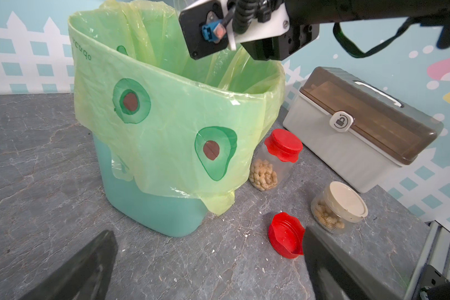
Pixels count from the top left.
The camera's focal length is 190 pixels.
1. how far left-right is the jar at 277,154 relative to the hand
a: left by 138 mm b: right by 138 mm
b
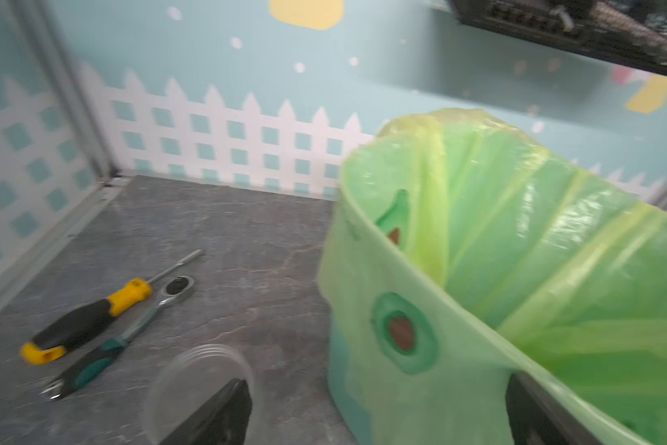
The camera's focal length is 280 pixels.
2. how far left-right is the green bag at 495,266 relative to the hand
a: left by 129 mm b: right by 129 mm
b
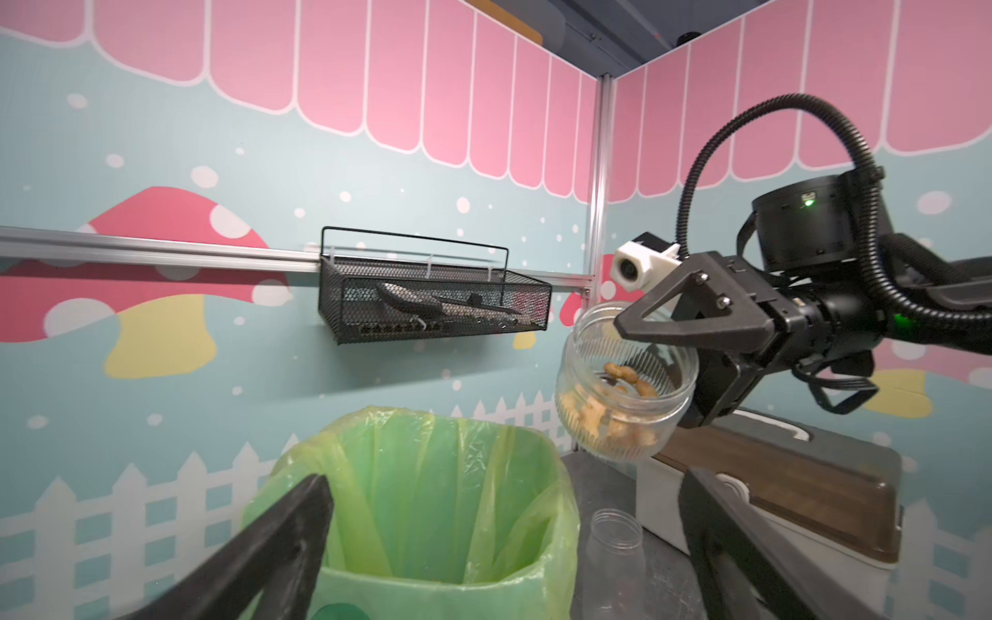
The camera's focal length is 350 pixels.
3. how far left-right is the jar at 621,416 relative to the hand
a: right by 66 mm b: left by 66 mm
a
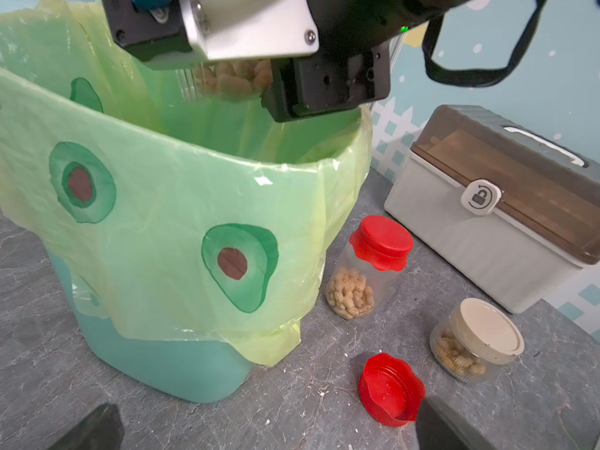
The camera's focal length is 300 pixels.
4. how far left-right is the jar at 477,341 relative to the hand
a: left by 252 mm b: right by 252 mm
b
